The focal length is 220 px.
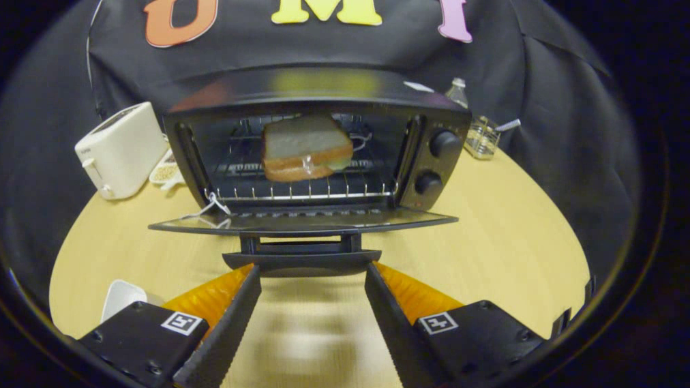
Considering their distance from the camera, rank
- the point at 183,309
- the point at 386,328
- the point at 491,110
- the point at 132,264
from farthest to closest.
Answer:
the point at 491,110, the point at 132,264, the point at 386,328, the point at 183,309

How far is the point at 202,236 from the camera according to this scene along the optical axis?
0.873 ft

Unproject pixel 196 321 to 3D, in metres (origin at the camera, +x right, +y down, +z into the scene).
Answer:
(-0.056, 0.060, 0.060)

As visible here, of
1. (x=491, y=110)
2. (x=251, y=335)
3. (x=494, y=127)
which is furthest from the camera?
(x=491, y=110)

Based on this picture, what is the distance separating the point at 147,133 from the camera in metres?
0.32

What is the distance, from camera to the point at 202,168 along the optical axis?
21.9 centimetres

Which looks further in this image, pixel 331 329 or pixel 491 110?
pixel 491 110

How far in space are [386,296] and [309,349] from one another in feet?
0.46

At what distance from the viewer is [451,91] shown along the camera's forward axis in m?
0.39

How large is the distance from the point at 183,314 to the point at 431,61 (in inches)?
34.52

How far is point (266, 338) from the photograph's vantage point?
17.2 centimetres

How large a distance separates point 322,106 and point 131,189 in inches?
16.46

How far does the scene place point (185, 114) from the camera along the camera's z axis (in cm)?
15.8

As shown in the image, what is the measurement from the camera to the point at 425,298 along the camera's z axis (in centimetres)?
10.0

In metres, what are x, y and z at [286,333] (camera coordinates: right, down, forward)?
(-0.053, 0.165, 0.180)

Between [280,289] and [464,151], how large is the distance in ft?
1.83

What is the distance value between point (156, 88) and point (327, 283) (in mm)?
784

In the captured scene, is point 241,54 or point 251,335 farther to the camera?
point 241,54

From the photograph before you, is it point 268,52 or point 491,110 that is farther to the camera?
point 491,110

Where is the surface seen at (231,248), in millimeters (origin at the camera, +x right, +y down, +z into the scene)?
(-146, 84, 258)

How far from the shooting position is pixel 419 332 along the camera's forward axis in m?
0.07

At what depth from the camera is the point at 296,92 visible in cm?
18.8

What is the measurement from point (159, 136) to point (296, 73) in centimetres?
37.5
